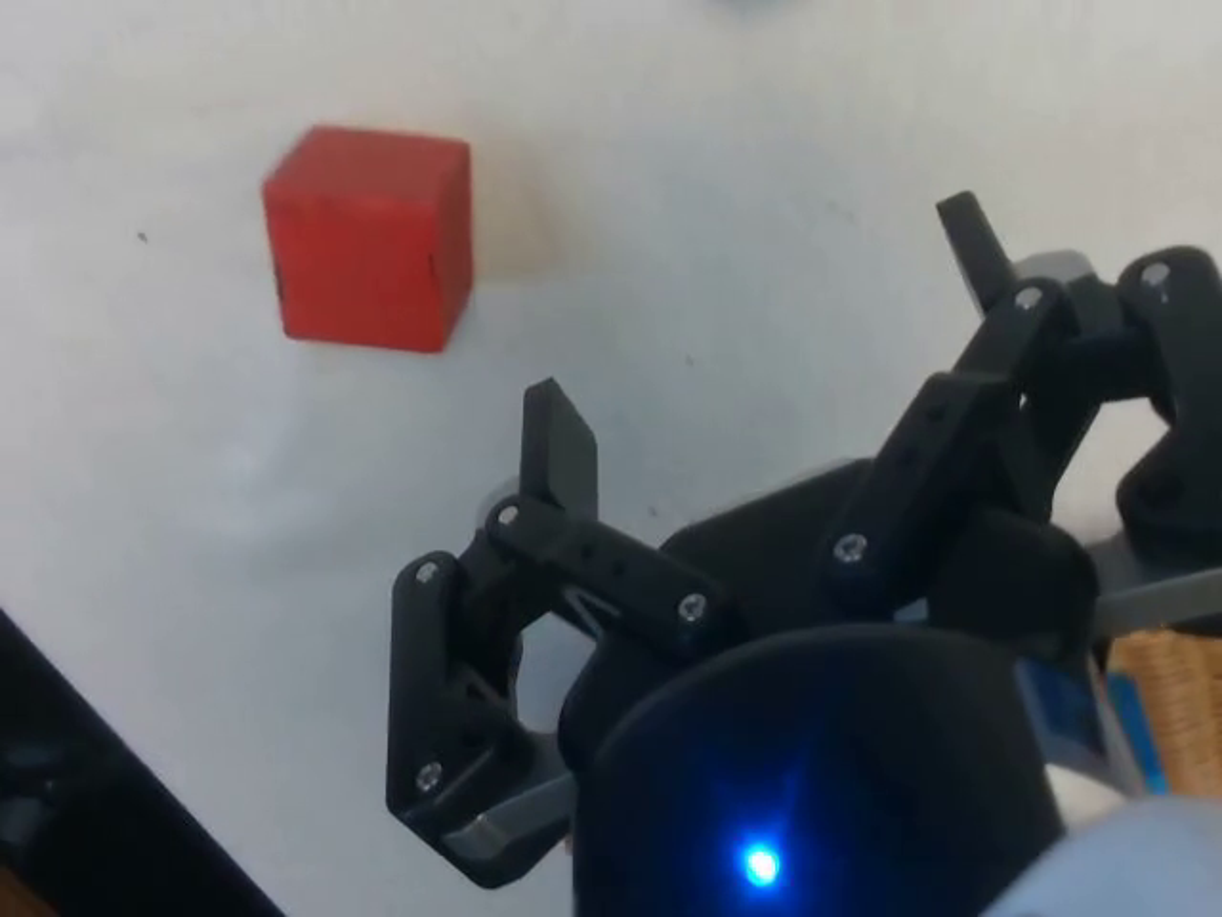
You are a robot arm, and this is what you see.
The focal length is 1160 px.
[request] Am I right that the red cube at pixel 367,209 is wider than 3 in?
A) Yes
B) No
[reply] B) No
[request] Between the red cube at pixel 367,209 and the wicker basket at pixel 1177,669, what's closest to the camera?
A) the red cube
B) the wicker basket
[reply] A) the red cube
